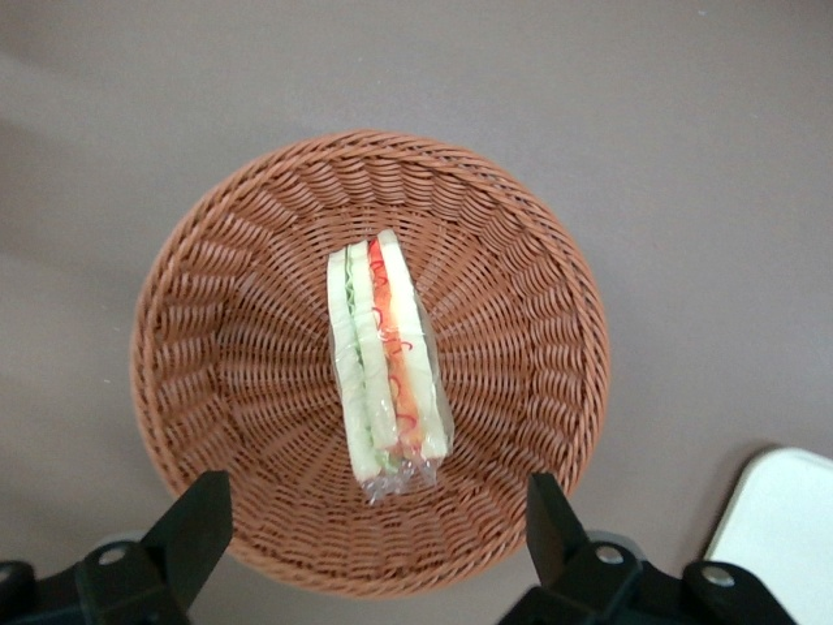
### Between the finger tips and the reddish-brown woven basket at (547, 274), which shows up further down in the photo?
the finger tips

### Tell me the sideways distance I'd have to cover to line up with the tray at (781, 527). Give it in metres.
right by 0.295

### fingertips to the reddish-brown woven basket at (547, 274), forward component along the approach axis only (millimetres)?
162

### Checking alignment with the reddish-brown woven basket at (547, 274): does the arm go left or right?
right

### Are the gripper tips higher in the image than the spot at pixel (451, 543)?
yes

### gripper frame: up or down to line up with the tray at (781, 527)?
down

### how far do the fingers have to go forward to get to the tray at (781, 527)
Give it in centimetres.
20.5

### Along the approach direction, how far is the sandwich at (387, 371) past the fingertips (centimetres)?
9.5

